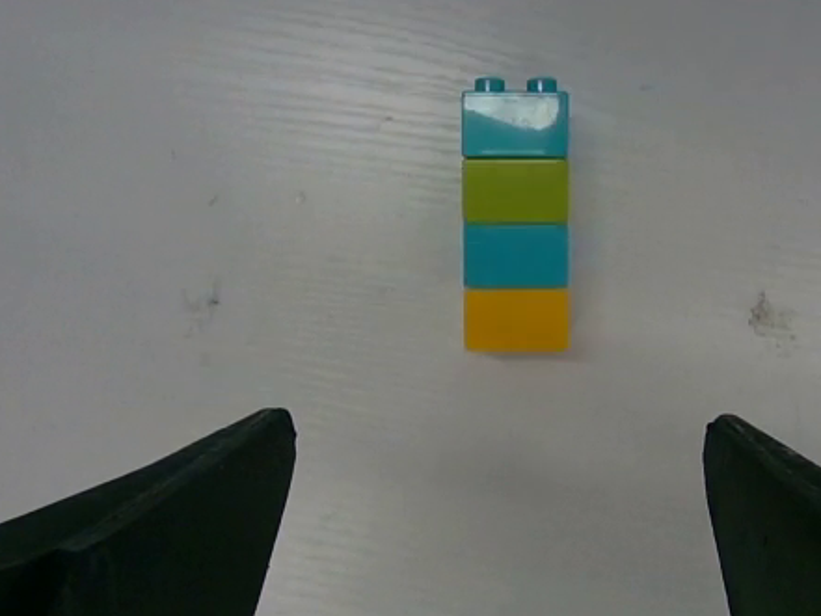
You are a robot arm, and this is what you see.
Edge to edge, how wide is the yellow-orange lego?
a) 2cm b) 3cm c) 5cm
a
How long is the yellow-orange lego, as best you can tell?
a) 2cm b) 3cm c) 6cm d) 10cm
b
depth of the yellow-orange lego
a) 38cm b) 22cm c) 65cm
b
